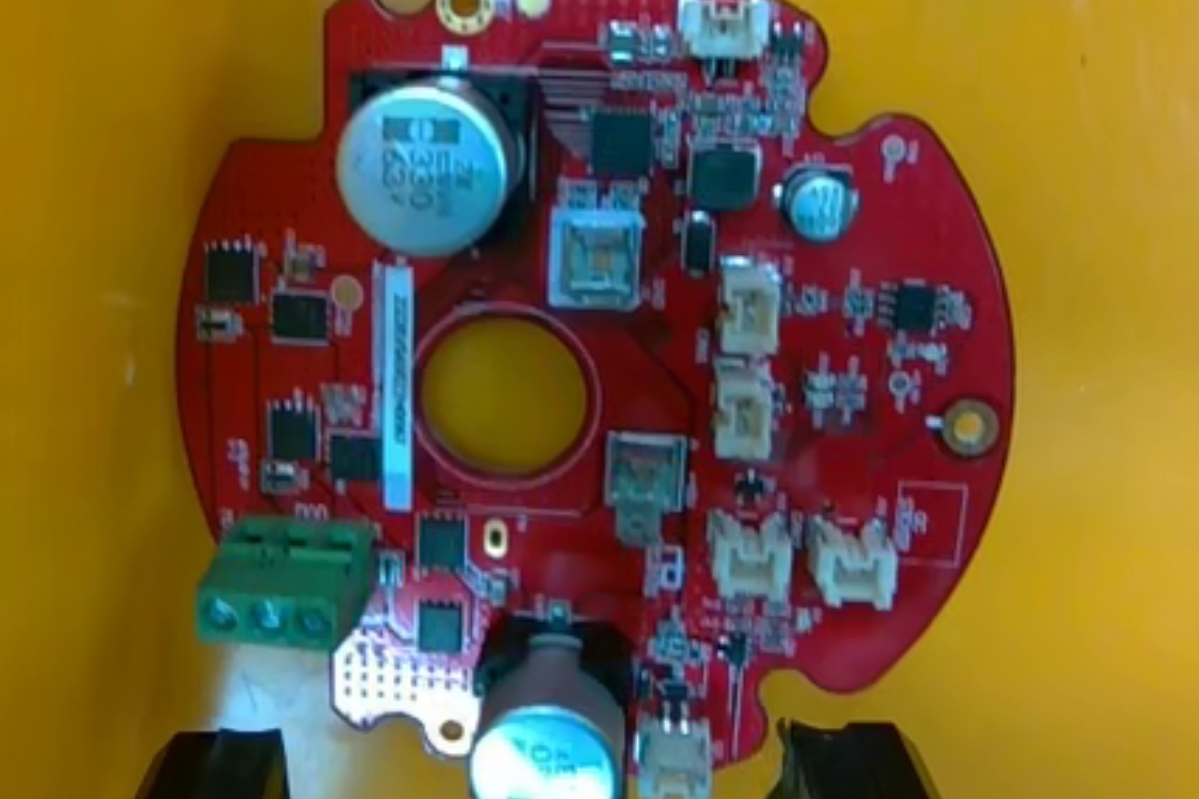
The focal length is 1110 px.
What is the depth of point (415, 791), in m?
0.139
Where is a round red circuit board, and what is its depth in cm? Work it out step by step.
Pixel: (600, 381)
Edges: (344, 716), (824, 42)
Size in pixels = √((824 − 344)² + (716 − 42)²) = 827 px
Actual size ≈ 9.5 cm
Depth = focal length × actual size / size in pixels = 1110 × 9.5 / 827 = 12.8 cm
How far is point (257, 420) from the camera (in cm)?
12.4
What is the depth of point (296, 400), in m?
0.124
